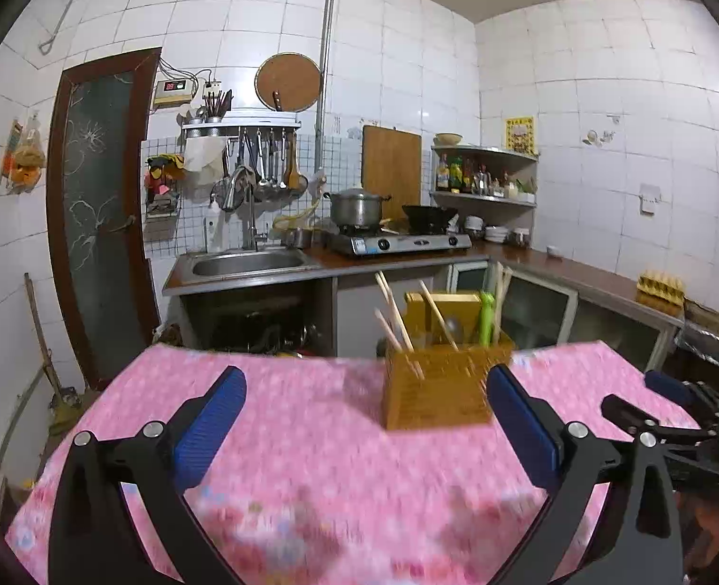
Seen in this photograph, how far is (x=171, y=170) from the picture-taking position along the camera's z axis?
1.07 metres

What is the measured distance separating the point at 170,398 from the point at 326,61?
5.689 feet

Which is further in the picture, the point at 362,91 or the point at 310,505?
the point at 362,91

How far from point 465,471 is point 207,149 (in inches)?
55.59

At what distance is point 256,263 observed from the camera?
3.794 ft

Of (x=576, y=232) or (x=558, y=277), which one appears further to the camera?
(x=576, y=232)

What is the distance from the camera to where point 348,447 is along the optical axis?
1.071 ft

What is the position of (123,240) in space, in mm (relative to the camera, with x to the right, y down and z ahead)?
(-1210, -255, 1124)

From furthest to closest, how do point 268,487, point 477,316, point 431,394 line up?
point 477,316
point 431,394
point 268,487

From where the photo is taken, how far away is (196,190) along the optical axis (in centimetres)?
123.7

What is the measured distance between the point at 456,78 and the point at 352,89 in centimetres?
94.3

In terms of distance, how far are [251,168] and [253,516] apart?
4.540 ft

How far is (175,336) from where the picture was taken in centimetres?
116.0

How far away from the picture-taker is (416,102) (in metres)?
1.65

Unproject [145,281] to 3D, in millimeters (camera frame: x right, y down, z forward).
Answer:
(-1123, -50, 1243)

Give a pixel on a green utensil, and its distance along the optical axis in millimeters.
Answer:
(486, 316), 376 millimeters

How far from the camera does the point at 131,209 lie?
109.9 cm

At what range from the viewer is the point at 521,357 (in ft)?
1.70
